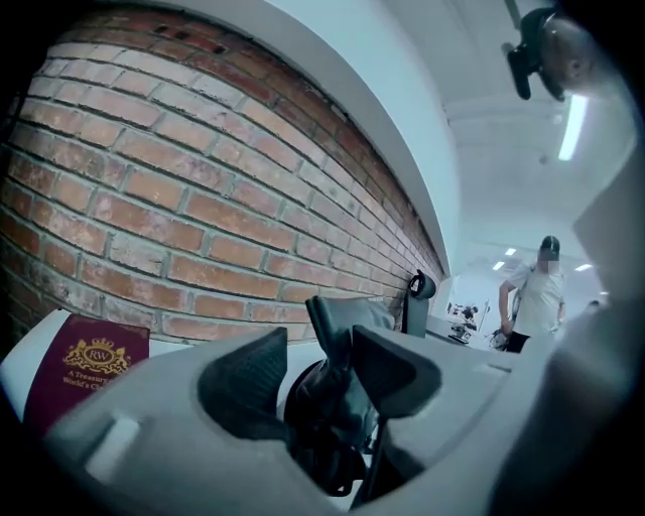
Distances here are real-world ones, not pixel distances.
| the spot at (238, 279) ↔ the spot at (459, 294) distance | 465.2 cm. |
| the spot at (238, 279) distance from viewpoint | 28.6 cm. |
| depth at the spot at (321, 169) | 36.9 cm. |
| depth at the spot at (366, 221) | 52.1 cm. |
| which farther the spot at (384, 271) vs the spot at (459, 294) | The spot at (459, 294). |
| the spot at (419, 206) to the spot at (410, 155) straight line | 34.3 cm. |
